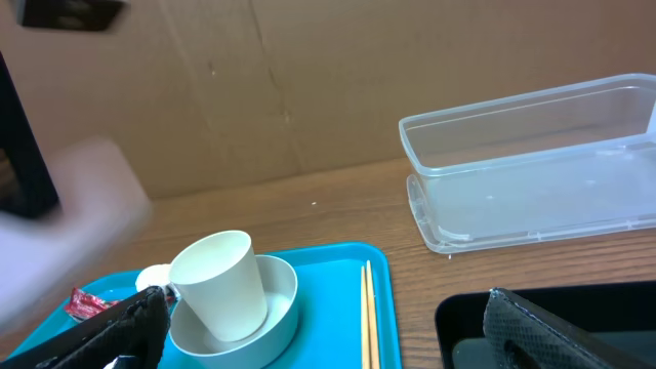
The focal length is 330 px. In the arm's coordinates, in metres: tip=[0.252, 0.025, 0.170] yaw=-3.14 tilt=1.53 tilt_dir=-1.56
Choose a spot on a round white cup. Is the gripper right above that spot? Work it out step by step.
Round white cup: pixel (215, 278)
Going straight down, the gripper lands: below the picture
Gap right in the picture ≈ -0.116 m
Gap up in the picture ≈ 0.138 m
Picture right, in the arm's axes = (cos(yaw), sin(yaw)) = (cos(-3.14), sin(-3.14)) = (-1.000, -0.002)
Picture up, in the arm's axes = (-sin(yaw), cos(yaw)) = (0.002, -1.000)
Move = gap right × picture right + gap up × picture up = -0.116 × (-1.000, -0.002) + 0.138 × (0.002, -1.000) = (0.116, -0.138) m
New position = tip + move = (0.252, 0.025) + (0.116, -0.138) = (0.368, -0.113) m
Distance to move = √(0.116² + (-0.138)²) = 0.180 m
Lined up (within 0.02 m)? 0.180 ≥ 0.02, so no
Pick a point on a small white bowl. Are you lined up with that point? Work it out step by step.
Small white bowl: pixel (247, 354)
Going straight down, the gripper lands: below the picture
Gap right in the picture ≈ -0.101 m
Gap up in the picture ≈ 0.106 m
Picture right, in the arm's axes = (cos(yaw), sin(yaw)) = (cos(-3.14), sin(-3.14)) = (-1.000, -0.002)
Picture up, in the arm's axes = (-sin(yaw), cos(yaw)) = (0.002, -1.000)
Move = gap right × picture right + gap up × picture up = -0.101 × (-1.000, -0.002) + 0.106 × (0.002, -1.000) = (0.101, -0.106) m
New position = tip + move = (0.252, 0.025) + (0.101, -0.106) = (0.353, -0.081) m
Distance to move = √(0.101² + (-0.106)²) = 0.146 m
Lined up (within 0.02 m)? 0.146 ≥ 0.02, so no
